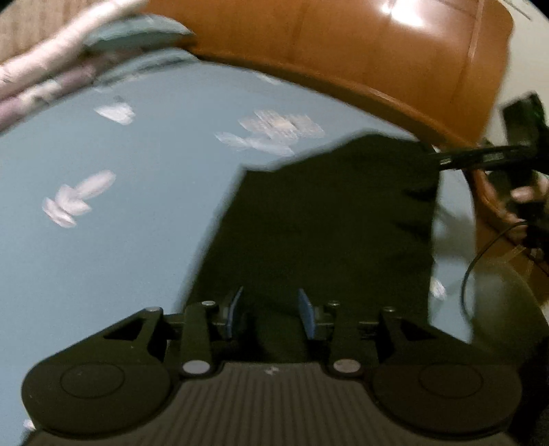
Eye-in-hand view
Estimate, in the real 3D scene, the distance from the spot at pixel (87, 324) to the blue flowered bed sheet seen at (113, 240). A rough figure will do.
100 mm
Quick one: depth of the blue flowered bed sheet seen at (113, 240)? A rough figure will do.
Depth: 240 mm.
Which is the more faraway one, the black garment seen at (329, 219) or the spot at pixel (87, 324)?
The black garment seen at (329, 219).
Tell me the distance between the camera and the spot at pixel (179, 133). A rough figure will do.
Its depth is about 412 mm.
Which would the camera see as farther away: the spot at pixel (389, 142) or the spot at pixel (200, 311)?
That's the spot at pixel (389, 142).
Give me the range from the camera to the spot at pixel (198, 129). A rough figure will do.
It's roughly 430 mm from the lens.
depth from camera for the spot at pixel (196, 248)
A rough figure will do.
Depth: 254 mm.
Guess how far the spot at pixel (377, 30) is from the lens. A rough figure will do.
506 mm.
